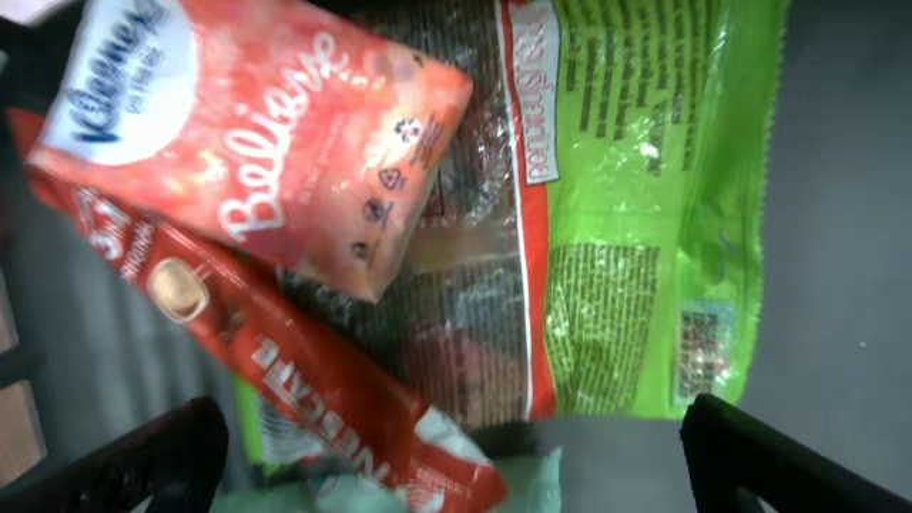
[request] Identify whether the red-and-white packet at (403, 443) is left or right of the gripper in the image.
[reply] Left!
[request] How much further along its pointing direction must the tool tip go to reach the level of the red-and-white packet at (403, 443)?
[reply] I'd say 1.4cm.
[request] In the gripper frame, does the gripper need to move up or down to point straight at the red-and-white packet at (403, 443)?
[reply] Move the gripper down.
